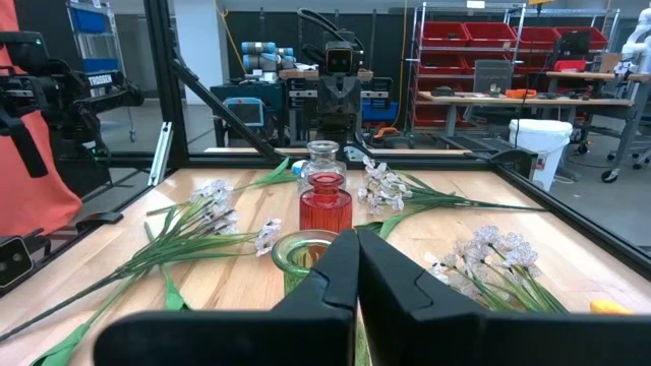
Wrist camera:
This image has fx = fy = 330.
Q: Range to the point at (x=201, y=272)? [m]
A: approximately 0.386 meters
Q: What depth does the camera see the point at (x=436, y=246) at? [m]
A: approximately 0.444 meters
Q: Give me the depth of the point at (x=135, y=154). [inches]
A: approximately 30.8 inches
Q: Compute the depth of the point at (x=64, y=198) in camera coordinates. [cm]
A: approximately 226.7 centimeters
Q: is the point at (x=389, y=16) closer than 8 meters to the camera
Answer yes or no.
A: yes
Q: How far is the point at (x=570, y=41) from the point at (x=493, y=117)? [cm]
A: approximately 147.5 centimeters
